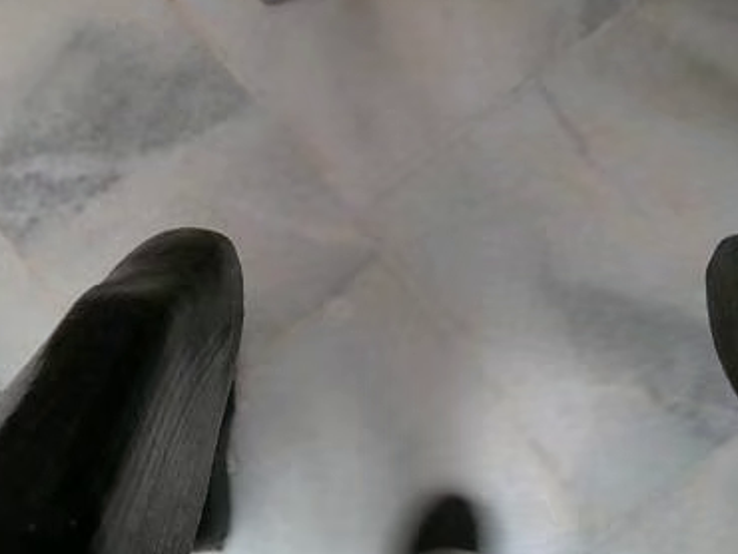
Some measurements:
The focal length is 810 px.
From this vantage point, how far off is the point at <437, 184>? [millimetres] 678
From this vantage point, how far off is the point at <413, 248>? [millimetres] 674
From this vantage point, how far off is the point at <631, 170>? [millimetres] 665
